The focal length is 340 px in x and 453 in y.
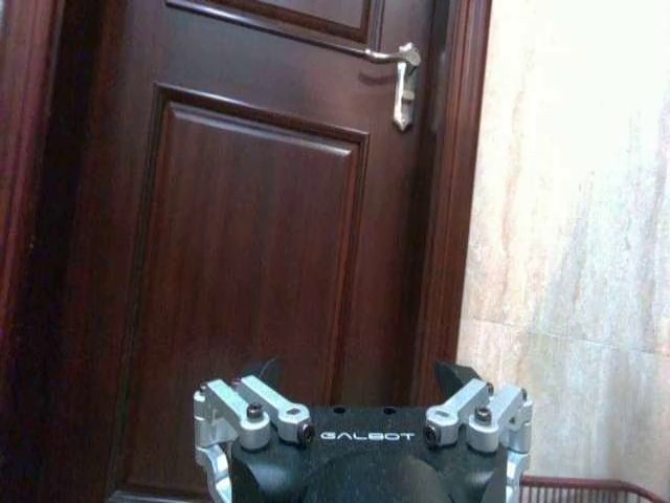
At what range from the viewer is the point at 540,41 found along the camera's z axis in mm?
690

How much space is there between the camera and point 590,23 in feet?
2.312

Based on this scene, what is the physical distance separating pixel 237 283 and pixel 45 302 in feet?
1.085

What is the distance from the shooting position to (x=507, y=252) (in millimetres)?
669

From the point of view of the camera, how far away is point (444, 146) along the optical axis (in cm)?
65.0

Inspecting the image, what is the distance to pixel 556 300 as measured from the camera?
2.221 ft

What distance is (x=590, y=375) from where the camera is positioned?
0.679m

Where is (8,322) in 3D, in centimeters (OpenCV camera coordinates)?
(-53.6, 8.1, 54.9)

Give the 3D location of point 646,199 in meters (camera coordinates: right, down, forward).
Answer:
(0.633, -0.086, 0.708)

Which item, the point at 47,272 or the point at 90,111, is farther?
the point at 90,111

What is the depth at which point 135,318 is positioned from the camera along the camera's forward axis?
2.221ft

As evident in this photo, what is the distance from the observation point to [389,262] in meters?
0.741

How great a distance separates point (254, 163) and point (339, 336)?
32.5 cm

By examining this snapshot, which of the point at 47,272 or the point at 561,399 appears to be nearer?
the point at 47,272

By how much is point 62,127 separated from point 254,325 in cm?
43.6

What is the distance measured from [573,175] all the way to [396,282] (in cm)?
39.1

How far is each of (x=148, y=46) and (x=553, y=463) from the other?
1.017 m

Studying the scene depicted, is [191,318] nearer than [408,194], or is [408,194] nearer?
[191,318]

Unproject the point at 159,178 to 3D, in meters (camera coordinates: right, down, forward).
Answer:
(-0.366, -0.116, 0.687)

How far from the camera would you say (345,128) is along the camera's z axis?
737 millimetres

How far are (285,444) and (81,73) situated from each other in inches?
29.62
